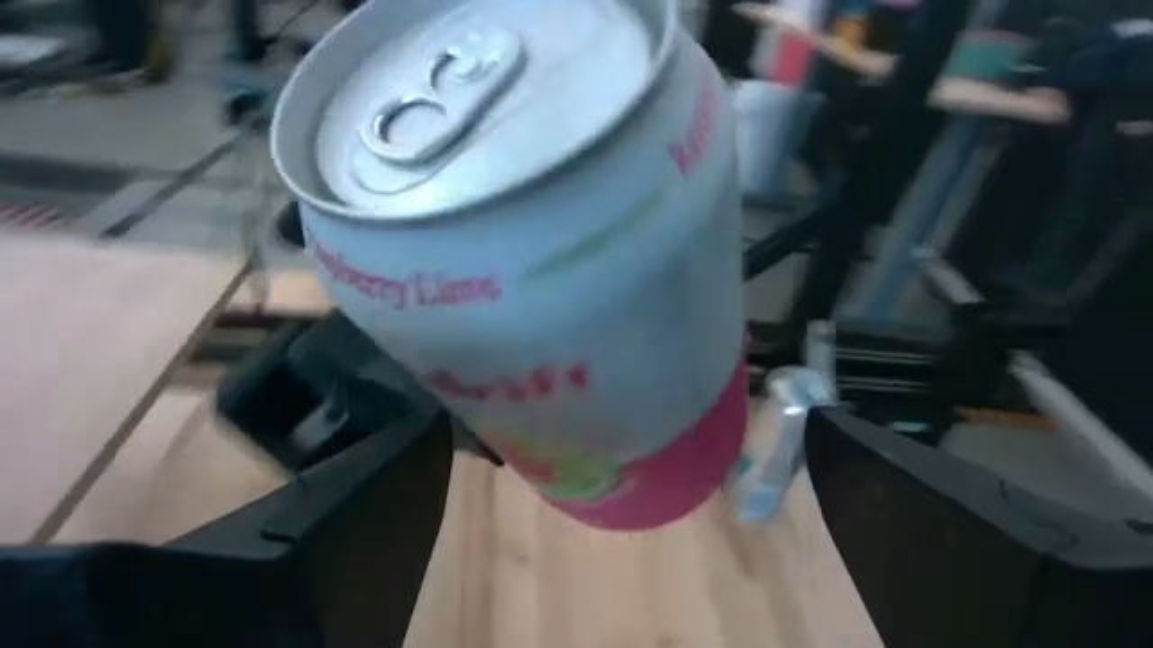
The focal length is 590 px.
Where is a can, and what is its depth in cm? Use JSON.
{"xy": [507, 155], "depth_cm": 6.6}
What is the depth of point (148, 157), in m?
2.726
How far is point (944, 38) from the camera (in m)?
0.434
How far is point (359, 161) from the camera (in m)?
0.074
